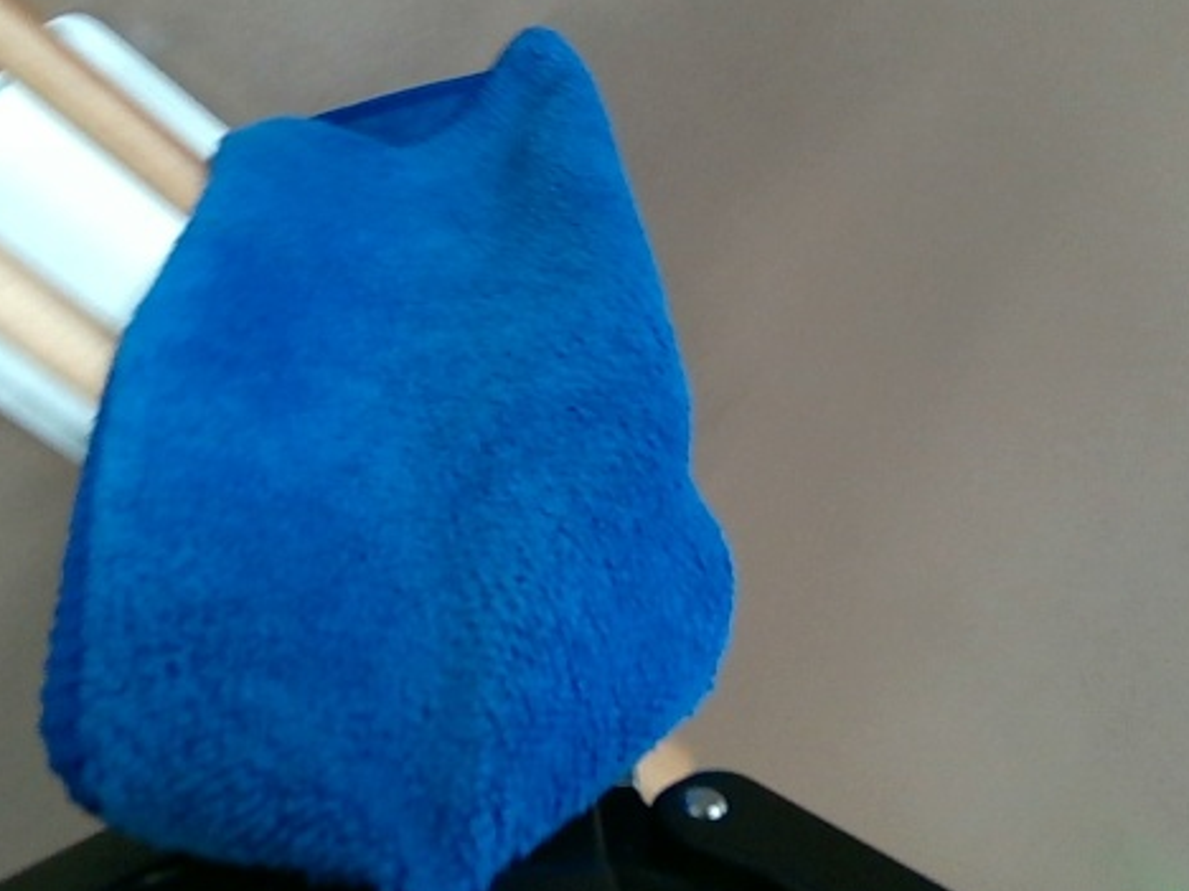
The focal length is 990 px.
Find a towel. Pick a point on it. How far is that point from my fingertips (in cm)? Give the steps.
Where the fingertips would meet: at (497, 697), depth ≈ 16.4 cm
Towel: at (395, 587), depth ≈ 8.7 cm
Ahead = object depth - fingertip depth = 8.7 - 16.4 = -7.7 cm
Right of the fingertips ≈ -0.4 cm
Down from the fingertips ≈ -3.9 cm
Total distance = sqrt(ahead^2 + right^2 + down^2) = sqrt((-7.7)^2 + (-0.4)^2 + (-3.9)^2) = 8.6 cm
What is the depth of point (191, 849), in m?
0.092
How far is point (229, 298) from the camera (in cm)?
10.7
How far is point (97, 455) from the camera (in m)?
0.091
